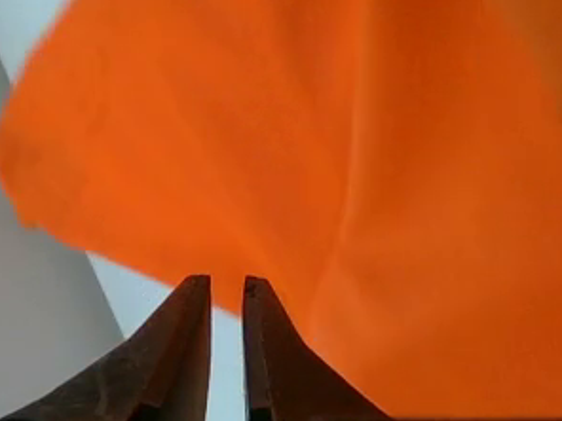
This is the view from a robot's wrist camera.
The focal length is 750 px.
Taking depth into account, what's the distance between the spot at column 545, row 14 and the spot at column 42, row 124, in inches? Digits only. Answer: 18.0
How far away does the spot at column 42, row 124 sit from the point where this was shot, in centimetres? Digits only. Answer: 55.0
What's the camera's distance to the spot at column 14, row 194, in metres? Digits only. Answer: 0.608
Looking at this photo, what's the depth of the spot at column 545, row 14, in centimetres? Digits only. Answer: 15.9
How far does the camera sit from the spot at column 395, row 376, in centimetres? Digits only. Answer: 28.4
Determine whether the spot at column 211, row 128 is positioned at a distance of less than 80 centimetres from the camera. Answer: Yes
